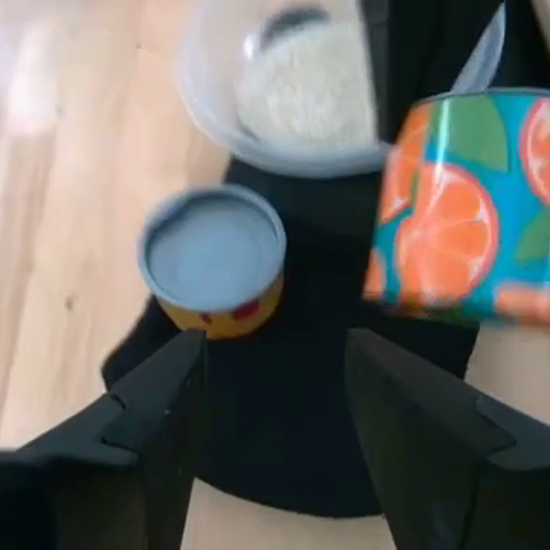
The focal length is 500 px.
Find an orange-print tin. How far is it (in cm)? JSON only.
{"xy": [501, 159], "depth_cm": 12.8}
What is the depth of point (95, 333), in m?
0.269
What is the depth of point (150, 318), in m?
0.243
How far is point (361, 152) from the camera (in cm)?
21.3
